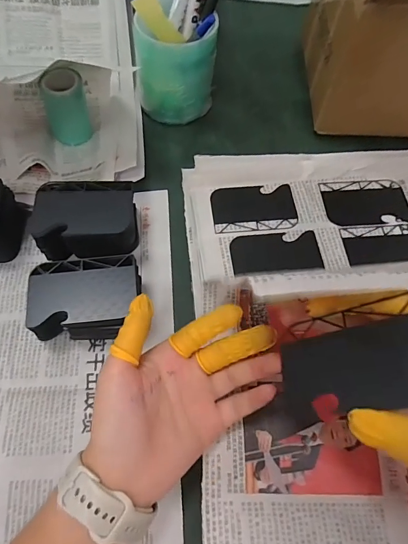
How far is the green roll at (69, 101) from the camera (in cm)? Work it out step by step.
Edge pixels: (57, 66), (73, 146)
Real span ≈ 8.5 cm
Apparent span = √((73 - 57)² + (146 - 66)²) = 82 px
Focal length ≈ 360 px
Distance = focal length × real span / apparent span = 360 × 8.5 / 82 = 37.3 cm
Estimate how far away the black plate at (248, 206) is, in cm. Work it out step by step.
Edge pixels: (211, 211), (295, 206)
Real span ≈ 8.5 cm
Apparent span = √((295 - 211)² + (211 - 206)²) = 84 px
Distance = focal length × real span / apparent span = 360 × 8.5 / 84 = 36.4 cm
